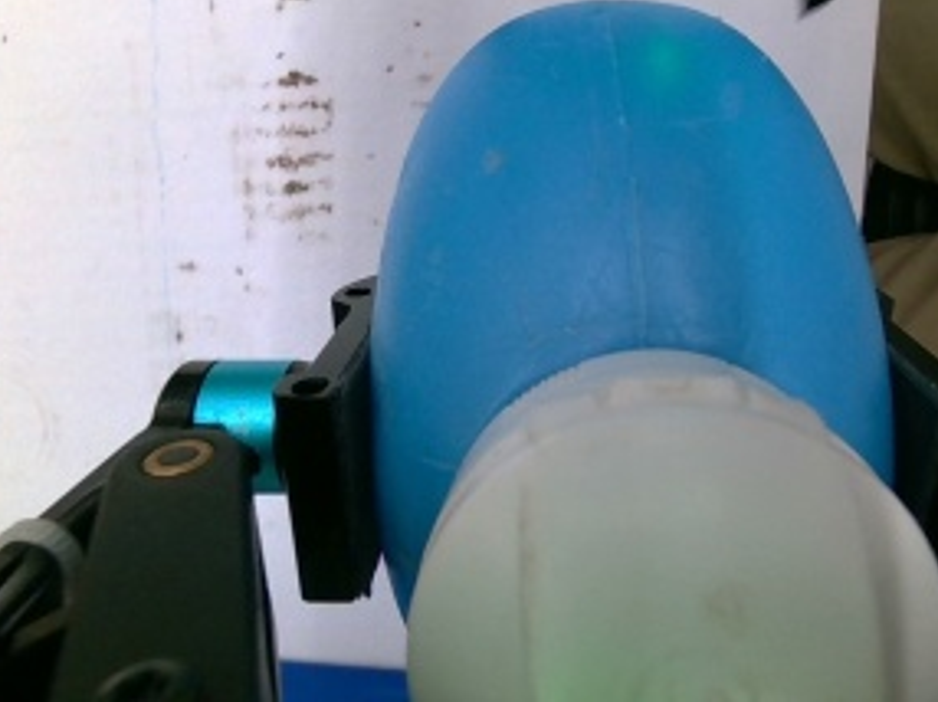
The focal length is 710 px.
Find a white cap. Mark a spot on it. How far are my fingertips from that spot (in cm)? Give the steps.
Where the fingertips would meet: pixel (602, 355), depth ≈ 11.4 cm
White cap: pixel (677, 556), depth ≈ 5.6 cm
Forward = object depth − fingertip depth = 5.6 − 11.4 = -5.8 cm
Right of the fingertips ≈ 0.1 cm
Down from the fingertips ≈ 1.2 cm
Straight-line distance = √(forward² + right² + down²) = √((-5.8)² + 0.1² + 1.2²) = 5.9 cm
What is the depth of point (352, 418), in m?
0.087
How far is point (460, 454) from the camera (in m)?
0.081
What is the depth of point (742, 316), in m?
0.081
